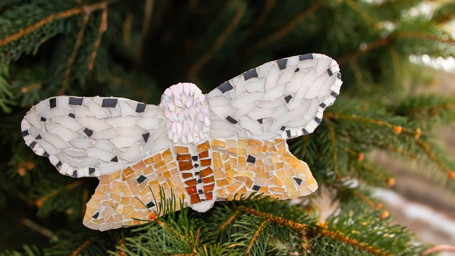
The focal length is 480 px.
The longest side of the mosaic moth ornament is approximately 16.7cm.
